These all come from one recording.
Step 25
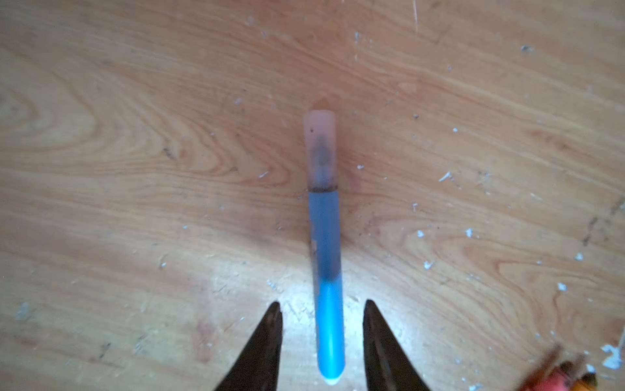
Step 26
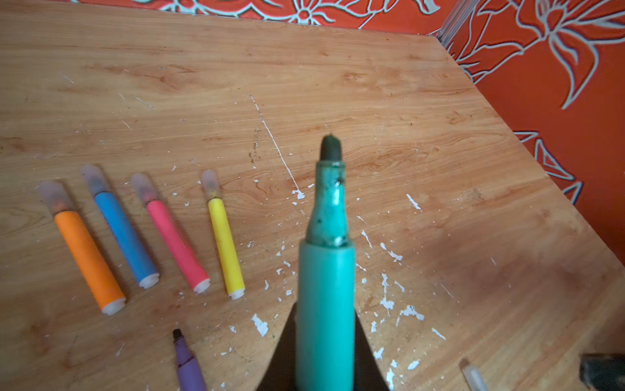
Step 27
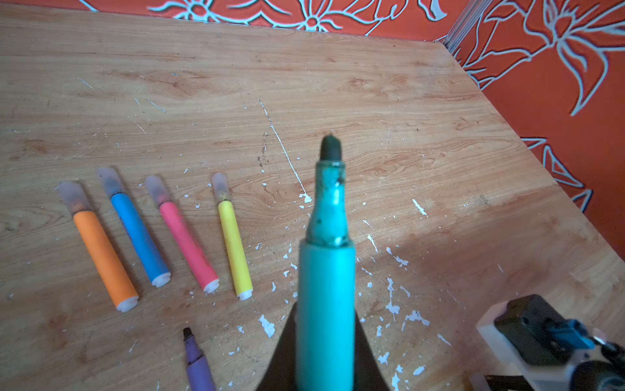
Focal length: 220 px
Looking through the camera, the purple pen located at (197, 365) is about 0.181 metres away.
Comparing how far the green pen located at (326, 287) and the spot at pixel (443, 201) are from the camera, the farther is the spot at pixel (443, 201).
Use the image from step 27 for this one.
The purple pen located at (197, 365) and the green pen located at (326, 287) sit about 0.201 metres from each other.
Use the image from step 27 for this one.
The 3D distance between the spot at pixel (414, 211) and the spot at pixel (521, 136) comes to 0.484 metres.
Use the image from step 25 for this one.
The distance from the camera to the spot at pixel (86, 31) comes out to 0.108 metres.
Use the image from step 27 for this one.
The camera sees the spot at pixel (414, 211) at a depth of 0.326 metres.
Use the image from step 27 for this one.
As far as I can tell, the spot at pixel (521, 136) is 0.570 metres from the camera.
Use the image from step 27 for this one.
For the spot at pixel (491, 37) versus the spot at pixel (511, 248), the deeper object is the spot at pixel (491, 37).
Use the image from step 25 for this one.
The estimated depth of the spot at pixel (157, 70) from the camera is 0.110 metres.
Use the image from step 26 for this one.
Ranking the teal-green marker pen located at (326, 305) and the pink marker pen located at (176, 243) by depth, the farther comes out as the pink marker pen.
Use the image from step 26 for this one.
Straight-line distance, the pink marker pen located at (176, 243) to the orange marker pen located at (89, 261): 0.064 metres.
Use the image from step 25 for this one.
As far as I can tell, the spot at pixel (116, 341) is 0.129 metres from the camera.
